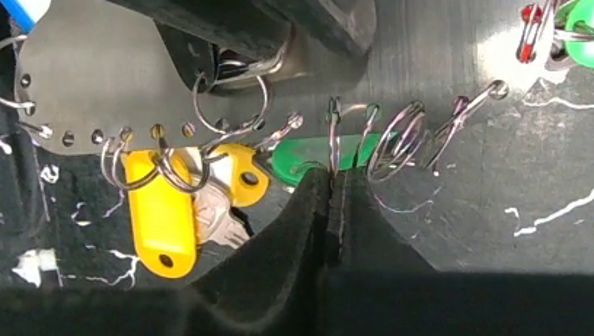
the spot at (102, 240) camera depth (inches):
8.9
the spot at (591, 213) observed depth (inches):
7.4
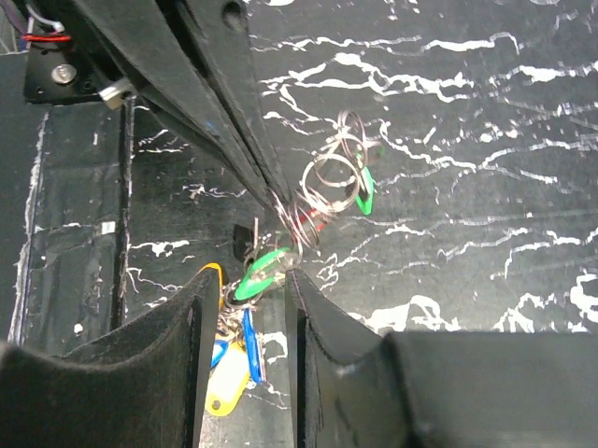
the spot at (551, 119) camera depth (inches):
13.4
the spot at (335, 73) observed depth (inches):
13.7
